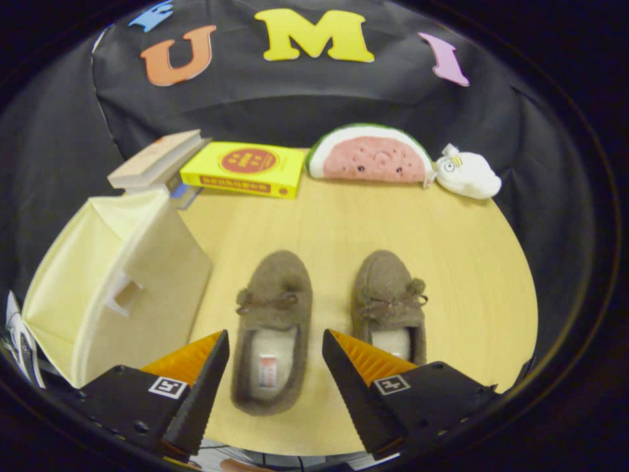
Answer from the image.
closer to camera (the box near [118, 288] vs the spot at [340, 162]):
box near [118, 288]
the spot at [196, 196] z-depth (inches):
17.1
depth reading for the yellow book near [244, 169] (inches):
16.7
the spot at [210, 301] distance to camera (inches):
10.4
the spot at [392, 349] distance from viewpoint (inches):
7.1
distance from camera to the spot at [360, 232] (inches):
15.1
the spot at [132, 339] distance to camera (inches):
4.8
